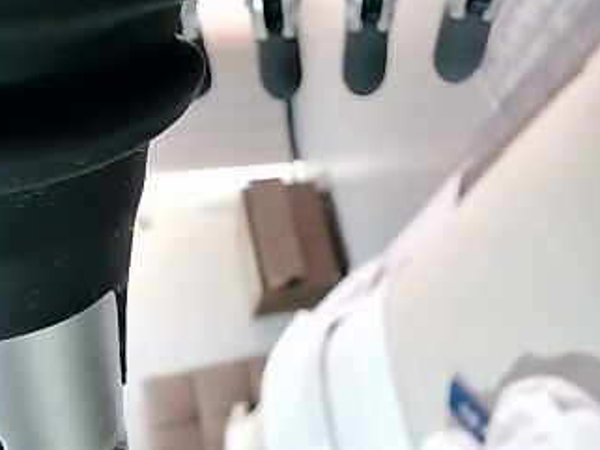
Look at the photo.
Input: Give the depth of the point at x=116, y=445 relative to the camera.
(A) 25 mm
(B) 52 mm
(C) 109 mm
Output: (C)
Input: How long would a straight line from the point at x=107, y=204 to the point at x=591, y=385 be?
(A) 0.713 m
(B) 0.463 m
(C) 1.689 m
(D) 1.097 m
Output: (B)
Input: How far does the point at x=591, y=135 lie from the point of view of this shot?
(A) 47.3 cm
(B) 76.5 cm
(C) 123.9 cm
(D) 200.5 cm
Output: (A)
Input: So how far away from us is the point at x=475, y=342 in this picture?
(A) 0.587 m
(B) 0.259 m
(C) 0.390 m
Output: (A)
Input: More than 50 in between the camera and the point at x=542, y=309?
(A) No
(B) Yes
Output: (A)
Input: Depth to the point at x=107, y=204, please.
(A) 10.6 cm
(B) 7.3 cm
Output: (B)
